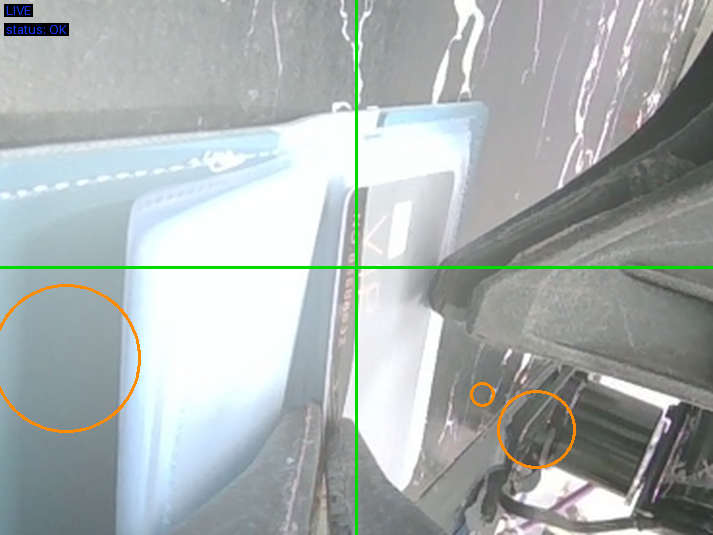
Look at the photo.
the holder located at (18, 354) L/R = left
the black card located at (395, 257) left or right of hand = right
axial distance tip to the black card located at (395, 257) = 3.1 cm
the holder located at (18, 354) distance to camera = 8.6 cm
